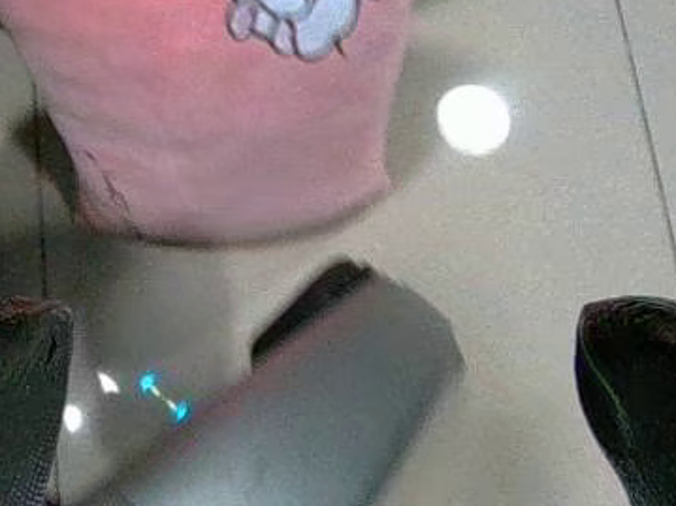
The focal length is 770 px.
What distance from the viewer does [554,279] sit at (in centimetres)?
69.8

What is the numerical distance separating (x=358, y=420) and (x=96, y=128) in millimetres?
291

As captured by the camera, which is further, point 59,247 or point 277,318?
point 59,247

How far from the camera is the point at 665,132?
75.3 cm

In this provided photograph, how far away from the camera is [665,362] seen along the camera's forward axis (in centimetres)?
8.5

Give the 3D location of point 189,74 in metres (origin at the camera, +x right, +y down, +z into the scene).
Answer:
(-0.082, -0.097, 0.408)

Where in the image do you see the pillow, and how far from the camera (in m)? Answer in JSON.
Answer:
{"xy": [230, 23], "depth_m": 0.384}

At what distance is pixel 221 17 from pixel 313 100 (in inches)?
3.46

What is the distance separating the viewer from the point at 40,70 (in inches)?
15.93

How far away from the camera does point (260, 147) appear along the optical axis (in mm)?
483

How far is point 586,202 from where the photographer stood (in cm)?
72.1

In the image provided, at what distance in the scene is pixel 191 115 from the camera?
0.44 m

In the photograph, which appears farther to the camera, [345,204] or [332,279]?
[345,204]

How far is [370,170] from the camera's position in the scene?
599 mm

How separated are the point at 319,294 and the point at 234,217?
26.3cm

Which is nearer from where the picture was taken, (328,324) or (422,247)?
(328,324)

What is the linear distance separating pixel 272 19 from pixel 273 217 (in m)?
0.24

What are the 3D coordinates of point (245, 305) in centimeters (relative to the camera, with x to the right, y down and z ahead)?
(-8.2, 4.6, 65.8)
